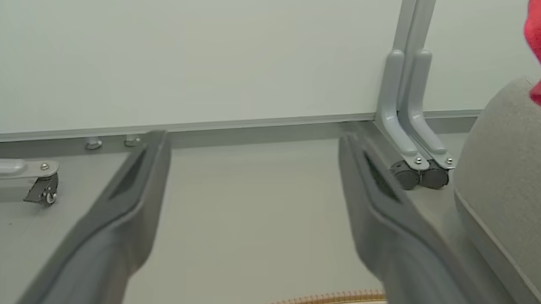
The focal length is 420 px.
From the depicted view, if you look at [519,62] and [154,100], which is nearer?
[154,100]

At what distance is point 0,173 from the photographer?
2.424 feet

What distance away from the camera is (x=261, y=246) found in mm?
757

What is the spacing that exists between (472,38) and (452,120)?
215 mm

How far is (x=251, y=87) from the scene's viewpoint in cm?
90.9

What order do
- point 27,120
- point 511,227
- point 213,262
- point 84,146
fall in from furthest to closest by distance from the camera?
point 84,146 > point 27,120 > point 213,262 > point 511,227

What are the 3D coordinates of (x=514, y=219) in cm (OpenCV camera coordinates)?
(33.3, 9.1, 59.8)

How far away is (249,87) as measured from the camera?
2.980 ft

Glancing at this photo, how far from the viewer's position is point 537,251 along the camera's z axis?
1.847 feet

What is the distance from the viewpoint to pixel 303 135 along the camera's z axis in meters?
1.05

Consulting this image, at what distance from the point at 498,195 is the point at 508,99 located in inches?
5.57

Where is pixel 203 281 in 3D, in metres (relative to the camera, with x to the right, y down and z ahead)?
(-0.107, 0.208, 0.688)

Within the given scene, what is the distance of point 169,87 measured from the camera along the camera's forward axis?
0.87 m

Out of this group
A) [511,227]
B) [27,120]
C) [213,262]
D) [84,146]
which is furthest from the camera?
[84,146]

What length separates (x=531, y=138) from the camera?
1.881 ft

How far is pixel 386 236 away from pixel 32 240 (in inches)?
31.32

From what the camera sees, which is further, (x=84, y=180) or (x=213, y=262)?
(x=84, y=180)

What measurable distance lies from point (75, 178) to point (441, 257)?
908 mm

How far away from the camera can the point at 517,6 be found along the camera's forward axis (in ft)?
3.05

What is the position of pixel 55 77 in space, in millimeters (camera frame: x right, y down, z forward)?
(-427, -147, 799)

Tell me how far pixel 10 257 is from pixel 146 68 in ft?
1.39

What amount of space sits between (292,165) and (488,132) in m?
0.41

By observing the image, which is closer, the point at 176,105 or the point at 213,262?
the point at 213,262
